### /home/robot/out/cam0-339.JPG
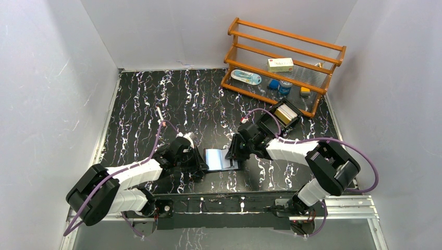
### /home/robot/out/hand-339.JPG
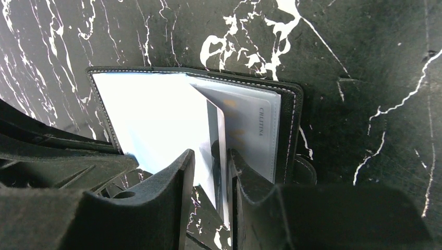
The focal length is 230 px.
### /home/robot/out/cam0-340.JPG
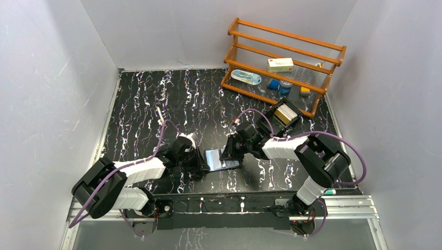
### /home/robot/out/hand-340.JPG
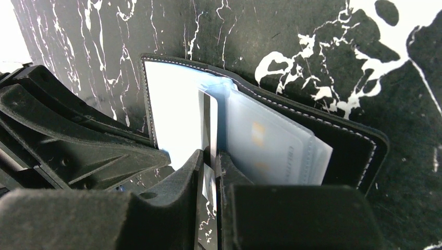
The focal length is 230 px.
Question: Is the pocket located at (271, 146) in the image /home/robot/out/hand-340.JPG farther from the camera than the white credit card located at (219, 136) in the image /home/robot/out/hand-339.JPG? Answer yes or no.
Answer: no

